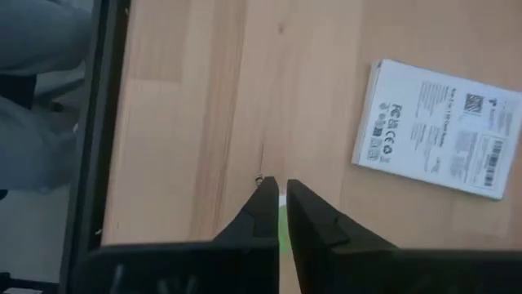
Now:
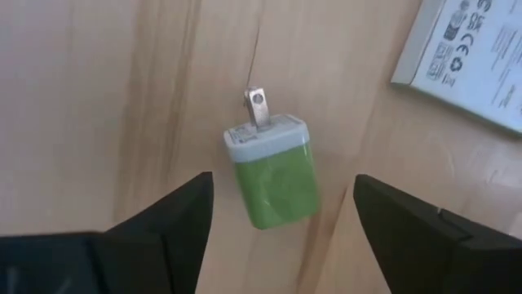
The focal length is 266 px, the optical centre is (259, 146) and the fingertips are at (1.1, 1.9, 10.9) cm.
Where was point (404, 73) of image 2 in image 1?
[355, 157]
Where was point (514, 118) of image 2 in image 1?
[446, 178]
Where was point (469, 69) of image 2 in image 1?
[398, 151]
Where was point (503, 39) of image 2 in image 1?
[417, 131]
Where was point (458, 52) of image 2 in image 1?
[386, 142]
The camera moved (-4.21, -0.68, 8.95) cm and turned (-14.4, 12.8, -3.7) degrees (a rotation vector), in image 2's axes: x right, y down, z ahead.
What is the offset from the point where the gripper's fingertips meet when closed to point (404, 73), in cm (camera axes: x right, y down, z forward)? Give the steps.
Same point in image 1: (355, 157)
Lens distortion: small
With the camera's turn undone = (355, 157) rotated by (14.4, -12.8, 3.7) degrees = (294, 94)
Shift in x = 294 - 404 = -110 px
Pixels from centre = 294 - 259 = 35 px
Depth = (focal length * move right - pixels from centre * move ahead) / shift = (266 * (-4.21) - 35 * 8.95) / (-110) = (-1119.86 - 313.25) / (-110) = -1433.11 / (-110) = 13.0 cm
Right of the camera = (x - centre x) * depth / focal length = (404 - 259) * 13.0 / 266 = 7.1 cm
Down from the camera = (y - centre y) * depth / focal length = (73 - 146) * 13.0 / 266 = -3.6 cm
Offset = (right, down, depth) - fingertips = (7.1, -3.6, 13.0) - (1.1, 1.9, 10.9) = (6.0, -5.5, 2.1) cm
If I closed now, would that point be between the fingertips? no
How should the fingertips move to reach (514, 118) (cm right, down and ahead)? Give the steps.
Same point in image 1: (446, 178)
Lens distortion: small
With the camera's turn undone = (446, 178) rotated by (14.4, -12.8, 3.7) degrees = (368, 120)
Shift in x = 368 - 514 = -146 px
Pixels from centre = 368 - 259 = 109 px
Depth = (focal length * move right - pixels from centre * move ahead) / shift = (266 * (-4.21) - 109 * 8.95) / (-146) = (-1119.86 - 975.55) / (-146) = -2095.41 / (-146) = 14.4 cm
Right of the camera = (x - centre x) * depth / focal length = (514 - 259) * 14.4 / 266 = 13.8 cm
Down from the camera = (y - centre y) * depth / focal length = (118 - 146) * 14.4 / 266 = -1.5 cm
Offset = (right, down, depth) - fingertips = (13.8, -1.5, 14.4) - (1.1, 1.9, 10.9) = (12.7, -3.4, 3.5) cm
If I closed now, would that point be between the fingertips? no
